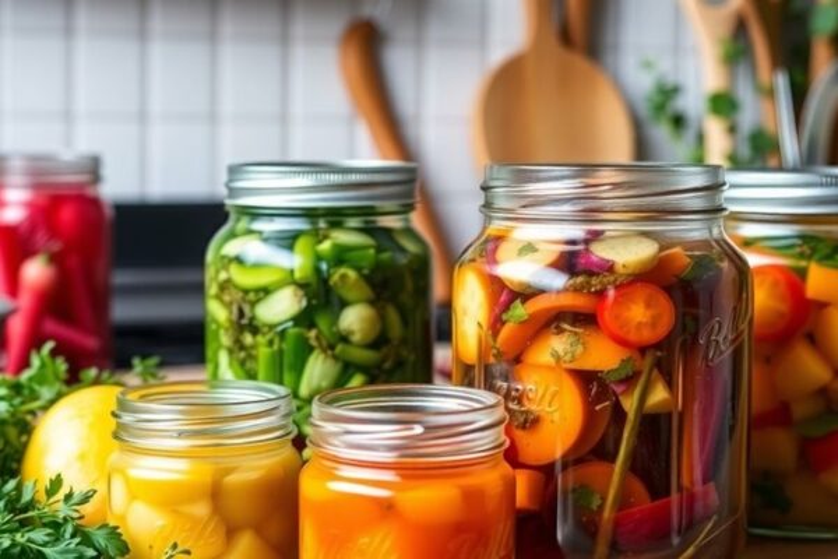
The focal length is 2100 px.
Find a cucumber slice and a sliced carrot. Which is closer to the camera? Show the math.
Cucumber slice: pixel (257, 276), depth: about 89.9 cm
Sliced carrot: pixel (578, 350), depth: about 78.2 cm
Depths: 78.2 < 89.9
Closer: sliced carrot
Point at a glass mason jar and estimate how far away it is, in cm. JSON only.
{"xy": [320, 280], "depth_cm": 89.0}
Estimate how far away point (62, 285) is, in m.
1.178
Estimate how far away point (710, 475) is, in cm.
80.5
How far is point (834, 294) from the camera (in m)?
0.868
